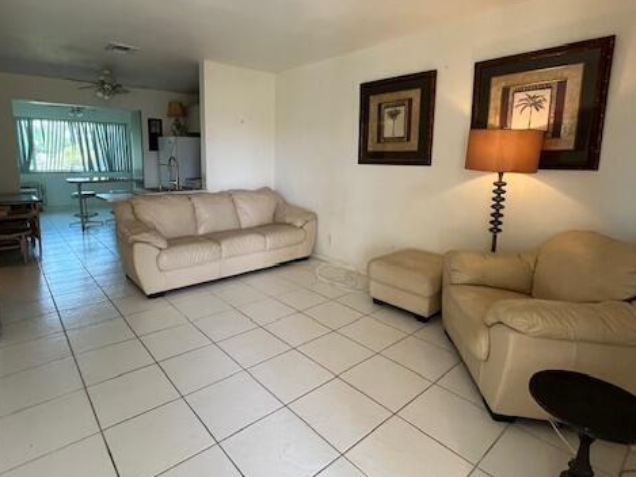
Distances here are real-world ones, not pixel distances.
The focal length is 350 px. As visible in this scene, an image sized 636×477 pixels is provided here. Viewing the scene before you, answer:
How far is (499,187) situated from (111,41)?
150 inches

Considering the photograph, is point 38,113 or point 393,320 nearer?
point 393,320

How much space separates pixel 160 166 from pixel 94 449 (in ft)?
17.4

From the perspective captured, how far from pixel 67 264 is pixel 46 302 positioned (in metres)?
1.19

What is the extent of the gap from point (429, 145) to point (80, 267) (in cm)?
399

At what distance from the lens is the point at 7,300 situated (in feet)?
9.63

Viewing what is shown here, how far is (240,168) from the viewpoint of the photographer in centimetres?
460

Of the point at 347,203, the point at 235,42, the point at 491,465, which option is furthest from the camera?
the point at 347,203

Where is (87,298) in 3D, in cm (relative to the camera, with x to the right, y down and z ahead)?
(-211, 54, 305)

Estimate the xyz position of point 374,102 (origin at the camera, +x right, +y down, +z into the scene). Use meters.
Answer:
(0.57, -1.43, 3.59)

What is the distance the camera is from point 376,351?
8.24 feet

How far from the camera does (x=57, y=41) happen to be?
10.5ft

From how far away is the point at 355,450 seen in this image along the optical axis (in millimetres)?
1706

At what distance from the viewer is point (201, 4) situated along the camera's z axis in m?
2.41

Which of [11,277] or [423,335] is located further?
[11,277]

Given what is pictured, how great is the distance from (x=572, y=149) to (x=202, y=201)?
334 cm

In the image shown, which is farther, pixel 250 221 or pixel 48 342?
pixel 250 221

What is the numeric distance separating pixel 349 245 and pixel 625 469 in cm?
276

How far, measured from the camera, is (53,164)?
7720 millimetres

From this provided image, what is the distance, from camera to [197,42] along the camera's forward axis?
3.27 metres

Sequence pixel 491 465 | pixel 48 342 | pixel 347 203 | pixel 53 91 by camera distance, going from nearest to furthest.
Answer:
1. pixel 491 465
2. pixel 48 342
3. pixel 347 203
4. pixel 53 91

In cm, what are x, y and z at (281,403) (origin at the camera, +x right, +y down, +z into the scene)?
(-21, 88, 195)

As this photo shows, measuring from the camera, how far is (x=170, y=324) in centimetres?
269
